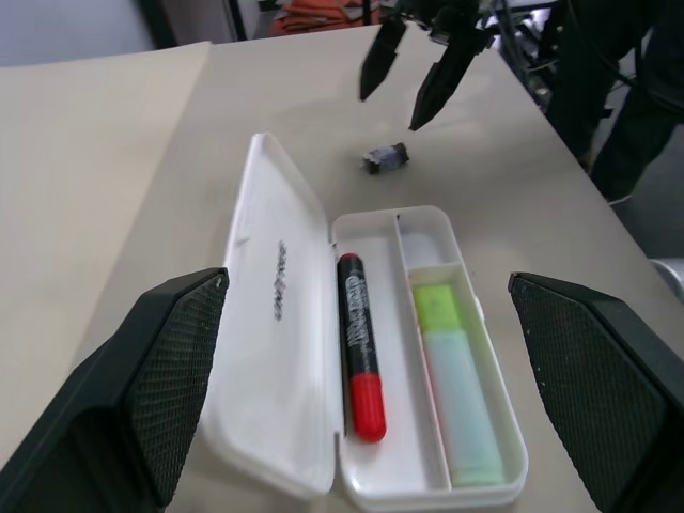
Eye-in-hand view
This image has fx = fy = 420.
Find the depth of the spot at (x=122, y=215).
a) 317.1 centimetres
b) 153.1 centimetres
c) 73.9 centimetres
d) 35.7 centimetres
d) 35.7 centimetres
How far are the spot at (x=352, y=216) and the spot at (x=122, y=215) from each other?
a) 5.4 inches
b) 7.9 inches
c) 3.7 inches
b) 7.9 inches
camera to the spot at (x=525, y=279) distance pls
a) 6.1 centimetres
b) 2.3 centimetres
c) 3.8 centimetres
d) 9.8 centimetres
d) 9.8 centimetres
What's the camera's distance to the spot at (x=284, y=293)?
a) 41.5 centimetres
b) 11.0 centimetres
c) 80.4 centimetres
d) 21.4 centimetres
d) 21.4 centimetres
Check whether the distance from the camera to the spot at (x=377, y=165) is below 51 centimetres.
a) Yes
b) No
a) Yes
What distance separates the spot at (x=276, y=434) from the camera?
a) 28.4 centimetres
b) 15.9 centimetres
b) 15.9 centimetres
